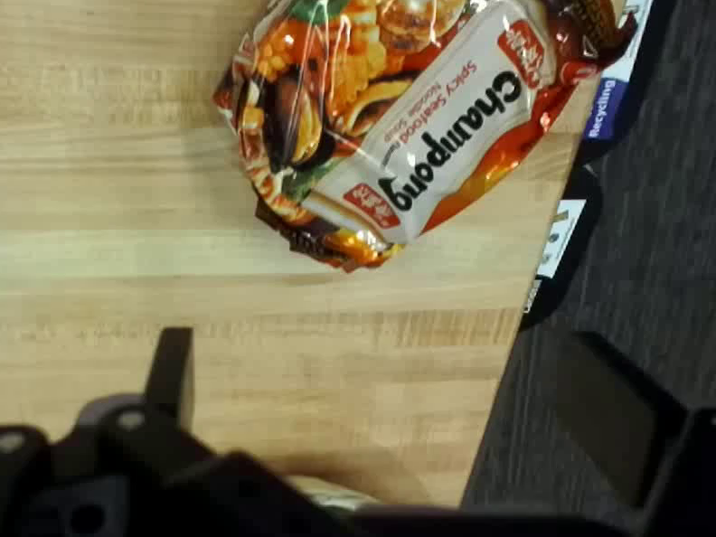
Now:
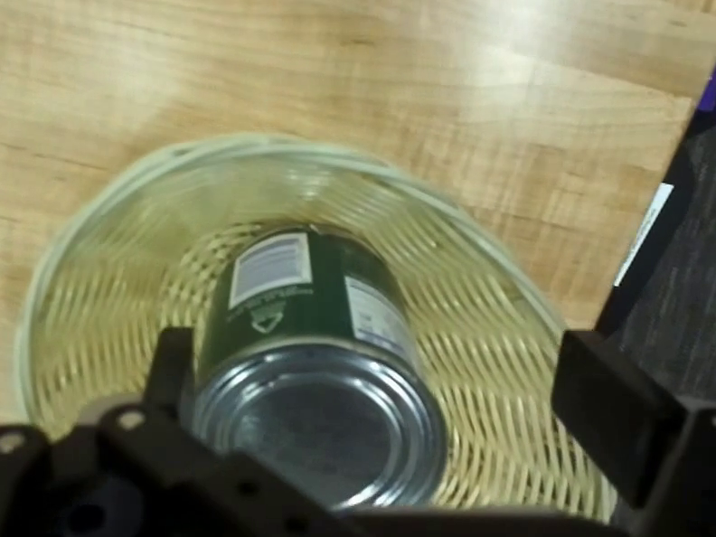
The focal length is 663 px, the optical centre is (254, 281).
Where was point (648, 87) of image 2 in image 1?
[474, 379]
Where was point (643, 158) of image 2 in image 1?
[479, 407]
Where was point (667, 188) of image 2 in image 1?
[580, 203]
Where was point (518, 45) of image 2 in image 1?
[397, 379]
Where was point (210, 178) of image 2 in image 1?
hidden
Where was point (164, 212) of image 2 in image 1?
hidden
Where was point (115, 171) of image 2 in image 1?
hidden
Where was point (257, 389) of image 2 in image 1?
out of view
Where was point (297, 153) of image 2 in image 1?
hidden
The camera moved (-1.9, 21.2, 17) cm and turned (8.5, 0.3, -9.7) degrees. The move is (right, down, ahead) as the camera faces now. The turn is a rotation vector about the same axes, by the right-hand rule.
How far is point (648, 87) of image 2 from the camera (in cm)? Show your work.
Same point in image 1: (474, 379)
Lens distortion: small
With the camera's turn undone = (474, 379) rotated by (-8.5, -0.3, 9.7) degrees = (450, 519)
Shift in y = 519 - 87 = 432 px
Pixels from centre = 519 - 281 = 238 px
Depth = (focal length × move down - pixels from centre × move ahead) / shift = (663 × 21.2 - 238 × 17) / 432 = (14055.6 - 4046) / 432 = 10009.6 / 432 = 23.2 cm
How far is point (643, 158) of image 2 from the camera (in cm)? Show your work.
Same point in image 1: (479, 407)
Lens distortion: small
With the camera's turn undone = (479, 407) rotated by (-8.5, -0.3, 9.7) degrees = (451, 550)
Shift in y = 550 - 158 = 392 px
Pixels from centre = 550 - 281 = 269 px
Depth = (focal length × move down - pixels from centre × move ahead) / shift = (663 × 21.2 - 269 × 17) / 392 = (14055.6 - 4573) / 392 = 9482.6 / 392 = 24.2 cm
